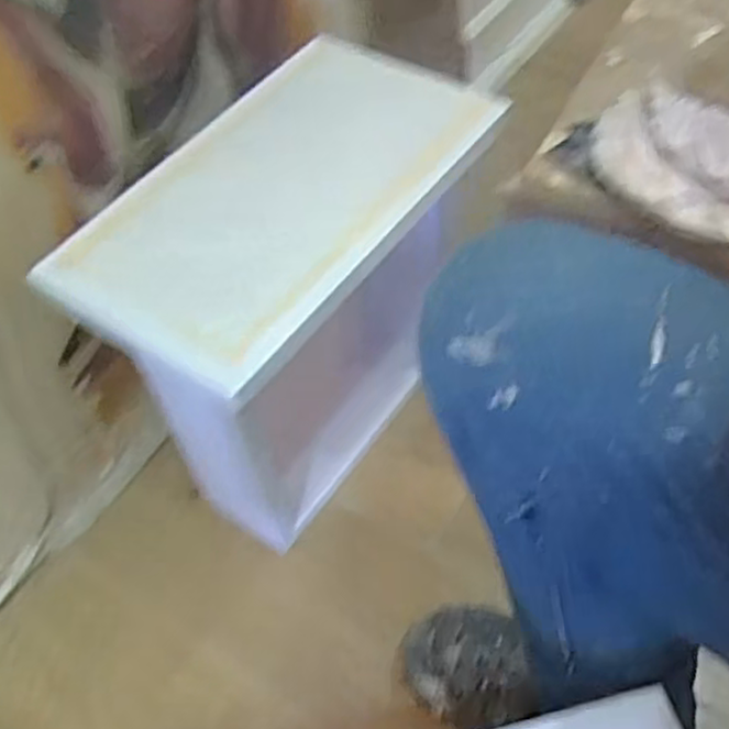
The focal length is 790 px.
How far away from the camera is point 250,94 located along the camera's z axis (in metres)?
0.682

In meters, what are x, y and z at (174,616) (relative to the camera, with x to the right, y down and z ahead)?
(-0.189, 0.253, 0.775)

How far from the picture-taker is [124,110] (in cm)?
67.8

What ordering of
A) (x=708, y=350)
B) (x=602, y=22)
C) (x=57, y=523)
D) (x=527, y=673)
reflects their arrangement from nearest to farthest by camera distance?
1. (x=708, y=350)
2. (x=527, y=673)
3. (x=57, y=523)
4. (x=602, y=22)

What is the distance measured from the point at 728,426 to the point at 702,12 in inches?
23.40

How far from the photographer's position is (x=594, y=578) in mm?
368

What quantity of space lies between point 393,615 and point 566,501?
46.4cm

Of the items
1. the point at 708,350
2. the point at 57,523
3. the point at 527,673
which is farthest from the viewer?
the point at 57,523

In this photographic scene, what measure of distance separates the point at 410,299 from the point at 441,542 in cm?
28.0

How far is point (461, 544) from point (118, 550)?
360 millimetres

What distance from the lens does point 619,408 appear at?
0.323 meters

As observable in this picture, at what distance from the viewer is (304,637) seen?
2.480 ft

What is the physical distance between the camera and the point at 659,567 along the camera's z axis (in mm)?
347

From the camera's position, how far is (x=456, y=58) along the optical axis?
126.0cm

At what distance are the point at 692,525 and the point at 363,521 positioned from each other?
0.521 metres

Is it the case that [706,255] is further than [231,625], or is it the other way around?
[231,625]

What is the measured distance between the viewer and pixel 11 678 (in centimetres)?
73.4

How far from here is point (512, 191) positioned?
25.57 inches

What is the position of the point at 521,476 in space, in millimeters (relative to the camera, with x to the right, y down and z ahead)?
(70, 51, 347)

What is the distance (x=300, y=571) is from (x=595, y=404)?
0.531m

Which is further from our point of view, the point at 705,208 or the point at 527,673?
the point at 527,673

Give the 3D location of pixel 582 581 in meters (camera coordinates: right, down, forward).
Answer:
(0.104, 0.105, 0.372)

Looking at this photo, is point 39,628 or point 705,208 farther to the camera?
point 39,628
